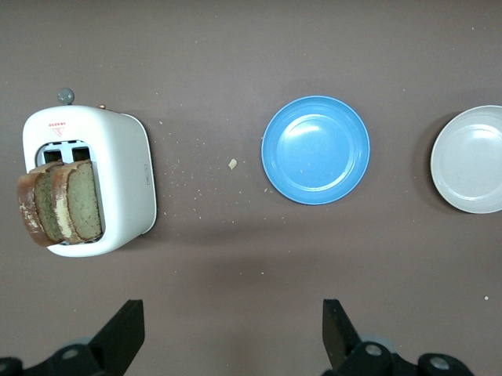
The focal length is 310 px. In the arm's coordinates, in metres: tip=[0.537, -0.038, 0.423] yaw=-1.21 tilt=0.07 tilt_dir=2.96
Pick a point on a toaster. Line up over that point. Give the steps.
Toaster: at (129, 180)
Spot straight below the gripper: (256, 190)
Gap right in the picture: about -0.196 m
Gap up in the picture: about 0.036 m
Picture right, in the arm's axes = (cos(yaw), sin(yaw)) = (cos(-1.21), sin(-1.21)) = (0.353, -0.936)
Picture up, in the arm's axes = (-sin(yaw), cos(yaw)) = (0.936, 0.353)
Move = gap right * picture right + gap up * picture up = -0.196 * (0.353, -0.936) + 0.036 * (0.936, 0.353) = (-0.035, 0.196) m
Target = tip + move = (0.537, -0.038) + (-0.035, 0.196) = (0.502, 0.158) m
Length of the move = sqrt((-0.035)^2 + 0.196^2) = 0.199 m
Lined up already (within 0.02 m)? 0.199 >= 0.02, so no
